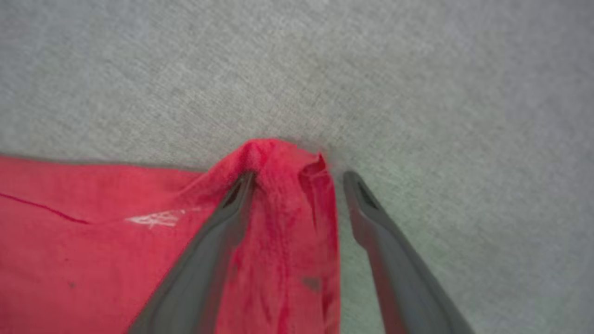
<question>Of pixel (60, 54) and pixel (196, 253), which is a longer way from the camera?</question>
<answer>pixel (60, 54)</answer>
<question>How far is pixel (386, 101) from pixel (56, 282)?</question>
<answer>about 167 mm</answer>
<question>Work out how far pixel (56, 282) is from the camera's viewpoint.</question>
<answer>about 96 mm</answer>
